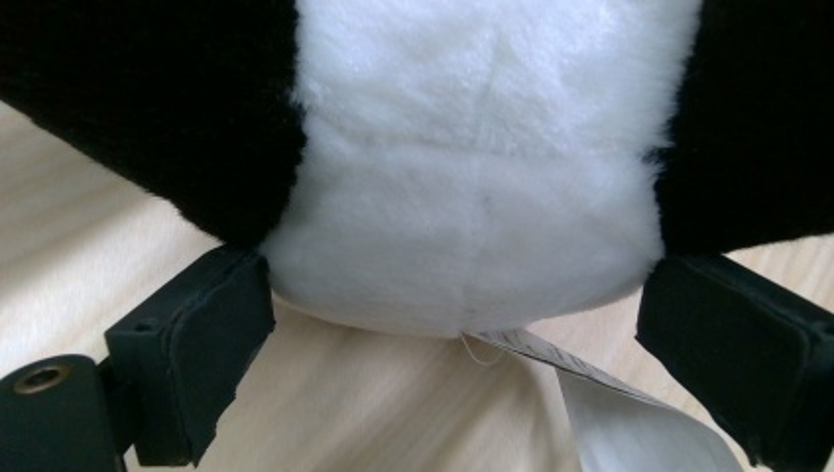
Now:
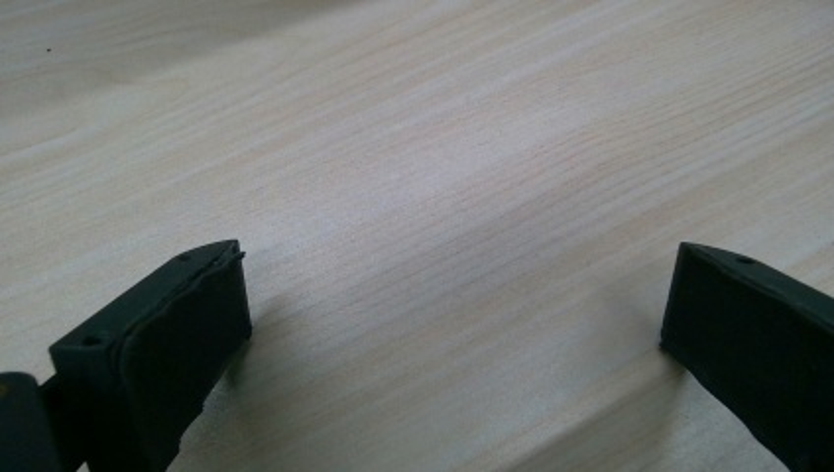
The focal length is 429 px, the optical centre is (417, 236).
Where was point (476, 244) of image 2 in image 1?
out of view
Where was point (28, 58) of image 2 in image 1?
out of view
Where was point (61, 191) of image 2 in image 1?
out of view
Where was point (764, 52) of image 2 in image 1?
[396, 352]
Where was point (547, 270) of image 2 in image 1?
out of view
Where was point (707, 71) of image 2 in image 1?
[335, 405]
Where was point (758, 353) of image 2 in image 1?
on the gripper
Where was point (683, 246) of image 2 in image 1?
on the gripper
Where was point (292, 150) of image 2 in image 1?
out of view
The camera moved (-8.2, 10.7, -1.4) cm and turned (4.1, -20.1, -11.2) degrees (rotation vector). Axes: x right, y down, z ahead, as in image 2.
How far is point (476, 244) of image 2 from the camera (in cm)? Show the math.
In image 1: out of view, so can't triangulate
Estimated depth ≈ 10.7 cm
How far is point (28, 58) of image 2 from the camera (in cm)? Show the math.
In image 1: out of view, so can't triangulate
Estimated depth ≈ 13.6 cm
